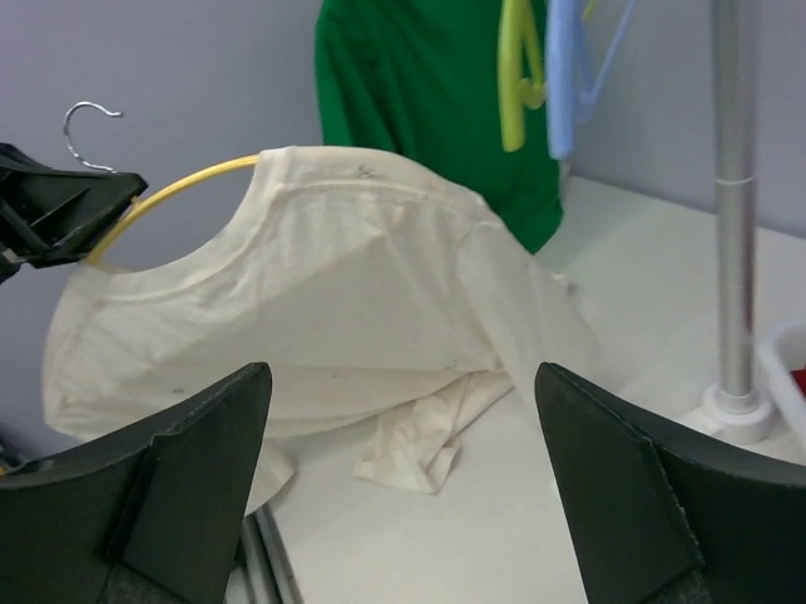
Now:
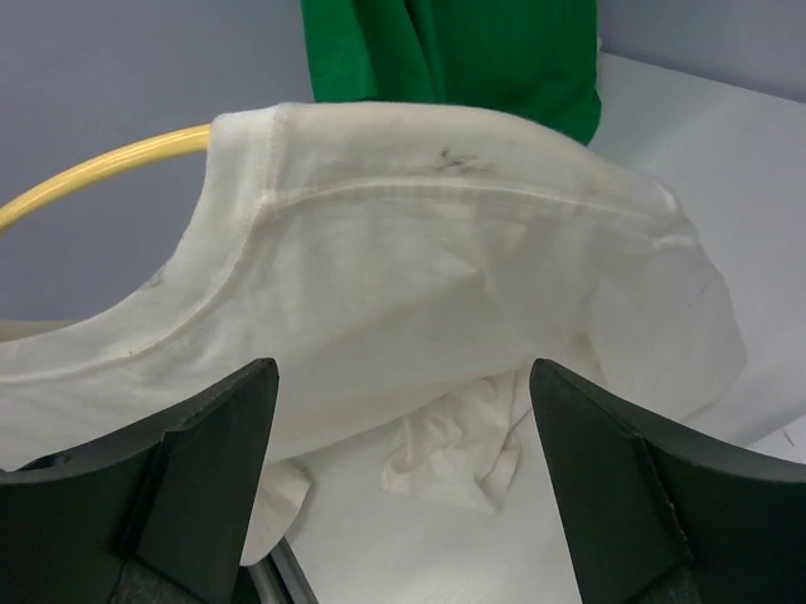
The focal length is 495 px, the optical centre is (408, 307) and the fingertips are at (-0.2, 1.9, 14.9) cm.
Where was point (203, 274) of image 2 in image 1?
[244, 231]
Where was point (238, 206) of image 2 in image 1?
[266, 191]
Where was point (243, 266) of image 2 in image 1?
[264, 225]
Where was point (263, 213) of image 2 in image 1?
[277, 194]
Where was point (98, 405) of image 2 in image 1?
[170, 321]
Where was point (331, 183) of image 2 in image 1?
[309, 181]
